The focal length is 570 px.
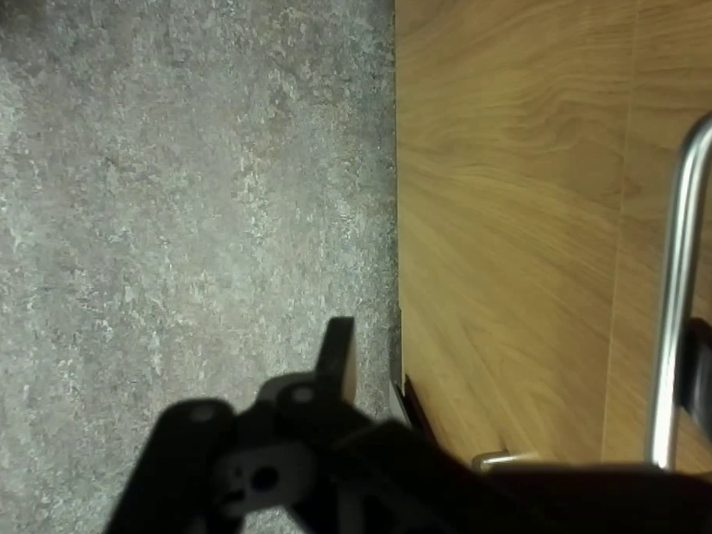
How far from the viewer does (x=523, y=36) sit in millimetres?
338

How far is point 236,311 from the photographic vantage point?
3.063ft

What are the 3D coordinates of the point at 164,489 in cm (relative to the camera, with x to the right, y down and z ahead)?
(-2.9, 3.5, 9.2)

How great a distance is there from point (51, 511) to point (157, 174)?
0.579m

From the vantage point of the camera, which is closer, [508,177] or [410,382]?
[508,177]

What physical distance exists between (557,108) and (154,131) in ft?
2.287

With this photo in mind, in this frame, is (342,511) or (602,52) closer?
(342,511)

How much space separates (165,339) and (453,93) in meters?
0.631

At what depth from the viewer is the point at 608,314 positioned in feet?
0.805

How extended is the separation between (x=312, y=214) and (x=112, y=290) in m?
0.324

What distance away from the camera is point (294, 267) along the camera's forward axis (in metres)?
0.926

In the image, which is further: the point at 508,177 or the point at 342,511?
the point at 508,177

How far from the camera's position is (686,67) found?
17.3 centimetres

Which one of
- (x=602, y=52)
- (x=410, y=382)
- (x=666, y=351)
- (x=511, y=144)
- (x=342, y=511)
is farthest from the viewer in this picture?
(x=410, y=382)

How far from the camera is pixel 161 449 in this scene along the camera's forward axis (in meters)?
0.101

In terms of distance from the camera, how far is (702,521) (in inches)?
3.17

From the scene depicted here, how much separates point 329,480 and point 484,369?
0.379 m

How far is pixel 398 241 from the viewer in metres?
0.842

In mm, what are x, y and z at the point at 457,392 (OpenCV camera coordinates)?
(100, 124, 563)

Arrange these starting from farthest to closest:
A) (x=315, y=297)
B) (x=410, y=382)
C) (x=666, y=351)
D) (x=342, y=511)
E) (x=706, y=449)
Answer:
(x=315, y=297) → (x=410, y=382) → (x=706, y=449) → (x=666, y=351) → (x=342, y=511)

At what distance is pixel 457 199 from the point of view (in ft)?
1.703

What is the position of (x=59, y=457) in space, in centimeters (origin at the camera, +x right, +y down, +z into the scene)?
(-47.0, 30.4, 95.3)

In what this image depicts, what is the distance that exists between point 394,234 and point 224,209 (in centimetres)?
26.7
